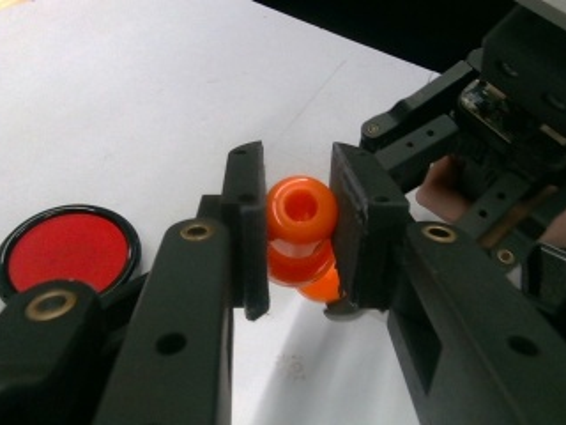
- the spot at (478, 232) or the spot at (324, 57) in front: the spot at (478, 232)
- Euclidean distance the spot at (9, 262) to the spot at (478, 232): 20.9 centimeters
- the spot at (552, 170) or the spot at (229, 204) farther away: the spot at (552, 170)
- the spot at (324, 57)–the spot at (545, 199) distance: 32.6 centimeters
